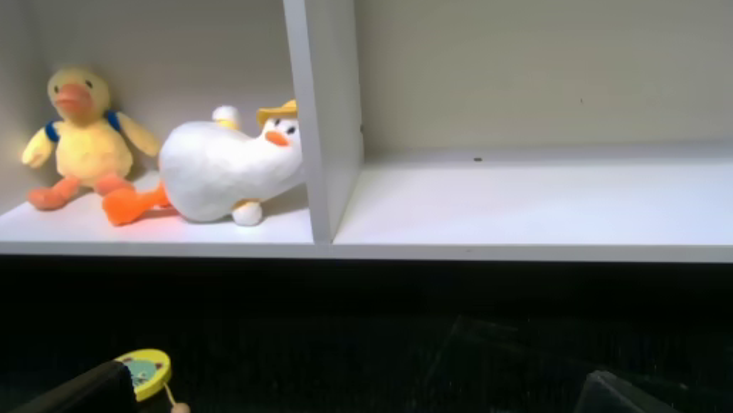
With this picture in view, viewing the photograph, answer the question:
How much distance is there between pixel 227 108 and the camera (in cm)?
36.9

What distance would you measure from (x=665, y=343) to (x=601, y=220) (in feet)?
0.337

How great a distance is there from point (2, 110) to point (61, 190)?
0.086 metres

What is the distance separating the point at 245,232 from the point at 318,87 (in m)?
0.120

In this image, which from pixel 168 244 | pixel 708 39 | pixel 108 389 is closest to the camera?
pixel 108 389

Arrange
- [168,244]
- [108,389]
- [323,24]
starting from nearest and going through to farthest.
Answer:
[108,389] → [323,24] → [168,244]

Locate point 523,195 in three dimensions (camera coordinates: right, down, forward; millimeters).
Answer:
(121, -8, 366)

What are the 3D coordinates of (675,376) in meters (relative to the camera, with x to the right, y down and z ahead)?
(0.203, 0.112, 0.303)

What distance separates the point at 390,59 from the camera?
44.0cm

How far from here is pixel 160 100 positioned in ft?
1.499

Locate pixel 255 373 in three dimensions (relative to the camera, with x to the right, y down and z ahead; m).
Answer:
(-0.081, 0.122, 0.332)

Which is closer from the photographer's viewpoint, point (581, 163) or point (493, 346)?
point (493, 346)

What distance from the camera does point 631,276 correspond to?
0.400 m

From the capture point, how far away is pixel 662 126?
0.438 metres

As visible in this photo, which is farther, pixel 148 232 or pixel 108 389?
pixel 148 232

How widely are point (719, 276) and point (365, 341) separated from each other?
298 millimetres

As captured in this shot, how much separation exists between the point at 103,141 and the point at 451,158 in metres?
0.322

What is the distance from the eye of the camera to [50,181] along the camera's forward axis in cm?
44.7

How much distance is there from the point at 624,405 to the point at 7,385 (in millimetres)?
429

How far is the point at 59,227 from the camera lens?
0.371 metres

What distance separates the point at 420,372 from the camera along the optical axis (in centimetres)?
32.1

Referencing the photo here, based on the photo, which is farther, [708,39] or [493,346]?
[708,39]

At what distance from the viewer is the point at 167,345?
370mm
